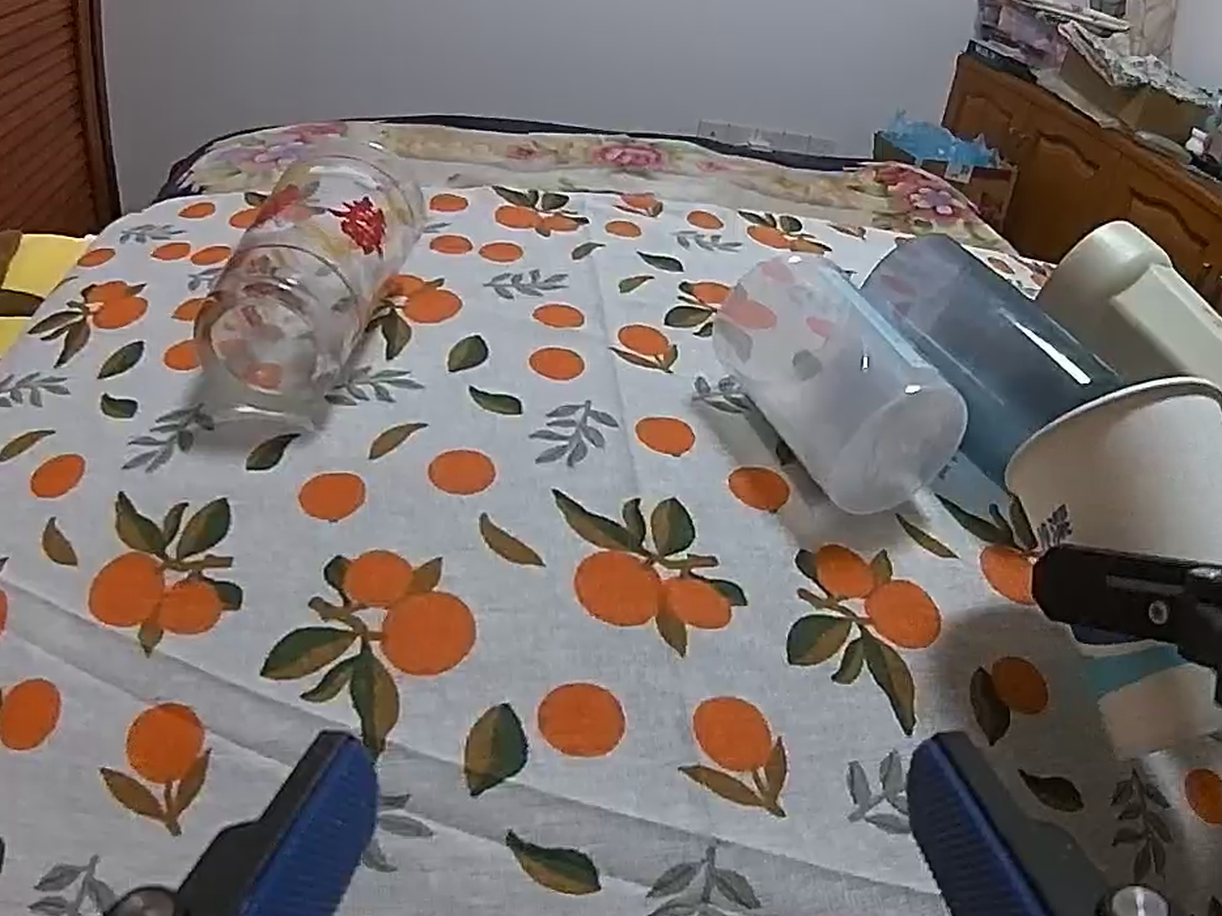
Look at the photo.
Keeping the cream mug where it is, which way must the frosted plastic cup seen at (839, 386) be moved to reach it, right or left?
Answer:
Right.
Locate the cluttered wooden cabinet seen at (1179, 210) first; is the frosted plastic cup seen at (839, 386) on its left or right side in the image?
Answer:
Left.
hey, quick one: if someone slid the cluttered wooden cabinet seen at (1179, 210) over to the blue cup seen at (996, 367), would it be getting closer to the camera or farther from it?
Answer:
Closer.
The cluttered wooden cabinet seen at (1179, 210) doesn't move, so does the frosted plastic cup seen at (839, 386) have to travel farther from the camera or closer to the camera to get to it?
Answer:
Farther.
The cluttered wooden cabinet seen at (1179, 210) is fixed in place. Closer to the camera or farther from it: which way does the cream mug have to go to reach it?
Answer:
Farther.
